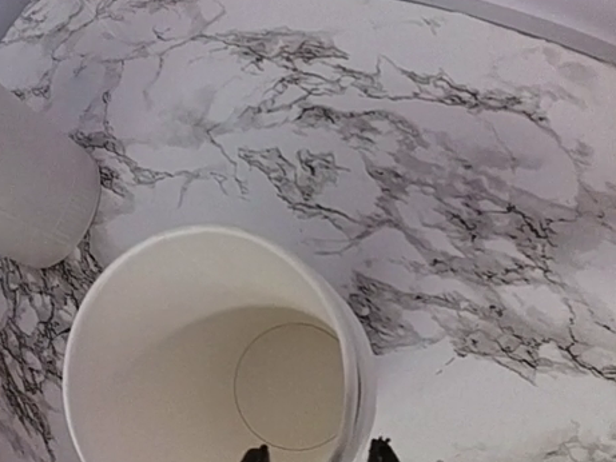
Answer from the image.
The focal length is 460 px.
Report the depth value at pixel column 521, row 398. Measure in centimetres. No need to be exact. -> 22 cm, roughly.
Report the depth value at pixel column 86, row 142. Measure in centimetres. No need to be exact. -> 34 cm, roughly.
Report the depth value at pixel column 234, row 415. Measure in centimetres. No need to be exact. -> 19 cm, roughly.
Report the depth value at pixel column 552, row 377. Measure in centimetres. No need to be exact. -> 22 cm, roughly.
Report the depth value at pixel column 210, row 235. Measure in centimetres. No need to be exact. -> 13 cm, roughly.
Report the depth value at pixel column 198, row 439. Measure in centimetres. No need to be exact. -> 16 cm, roughly.
